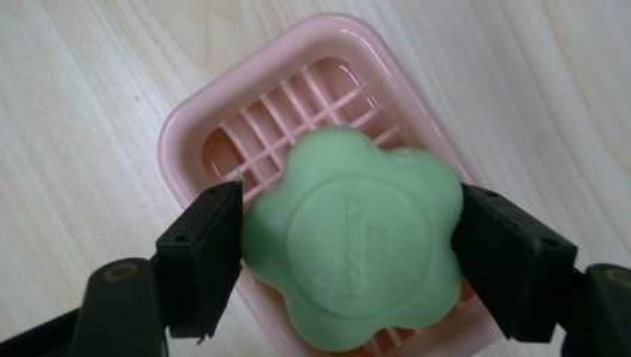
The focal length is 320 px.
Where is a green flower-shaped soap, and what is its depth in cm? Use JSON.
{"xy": [356, 240], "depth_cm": 7.1}
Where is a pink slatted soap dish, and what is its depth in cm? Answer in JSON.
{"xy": [223, 104], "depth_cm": 10.7}
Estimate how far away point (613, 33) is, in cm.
12.9
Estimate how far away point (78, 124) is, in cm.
14.1
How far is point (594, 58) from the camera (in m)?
0.130
